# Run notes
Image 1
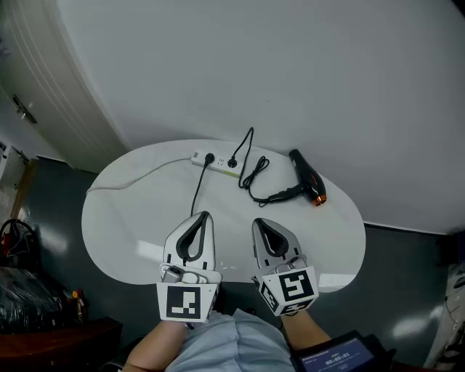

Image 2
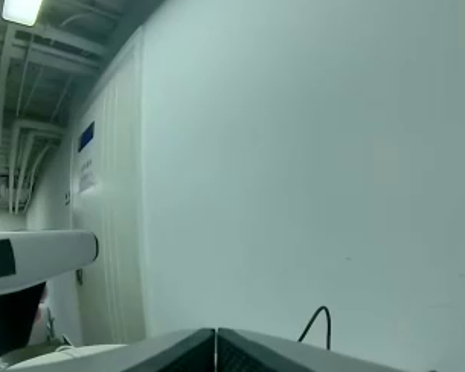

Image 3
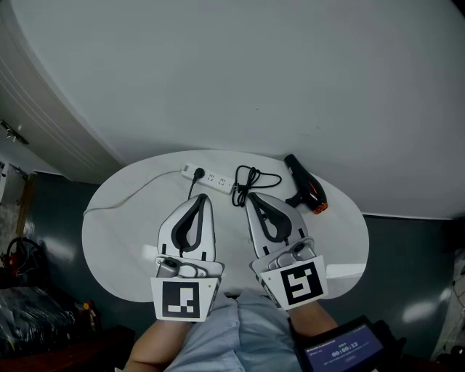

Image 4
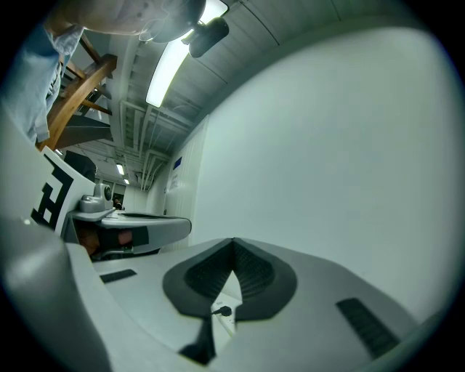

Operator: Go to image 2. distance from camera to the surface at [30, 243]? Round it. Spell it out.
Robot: ten centimetres
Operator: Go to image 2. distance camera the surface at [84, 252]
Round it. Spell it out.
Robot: thirteen centimetres
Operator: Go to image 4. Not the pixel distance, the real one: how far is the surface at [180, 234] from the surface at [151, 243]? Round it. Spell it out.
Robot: four centimetres
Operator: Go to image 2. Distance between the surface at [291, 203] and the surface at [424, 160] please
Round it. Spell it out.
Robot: twenty-three centimetres
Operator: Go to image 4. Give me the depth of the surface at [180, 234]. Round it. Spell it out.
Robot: thirteen centimetres
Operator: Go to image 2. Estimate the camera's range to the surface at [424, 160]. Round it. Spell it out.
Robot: thirty centimetres
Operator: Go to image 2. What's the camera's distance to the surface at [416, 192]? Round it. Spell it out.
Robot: thirty centimetres
